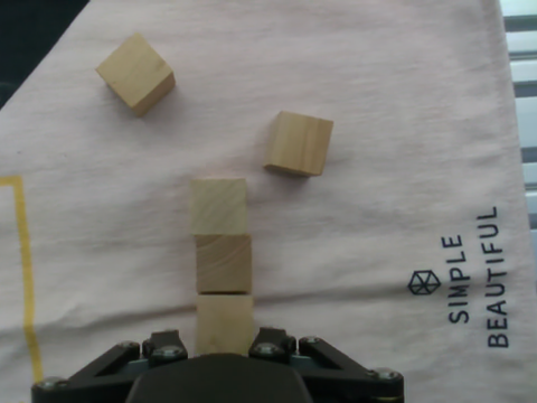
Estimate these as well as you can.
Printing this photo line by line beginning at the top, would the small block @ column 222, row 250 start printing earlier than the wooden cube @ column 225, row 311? yes
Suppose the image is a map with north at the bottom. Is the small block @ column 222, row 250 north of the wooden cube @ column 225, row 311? no
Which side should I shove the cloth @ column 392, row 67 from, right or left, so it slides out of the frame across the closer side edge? left
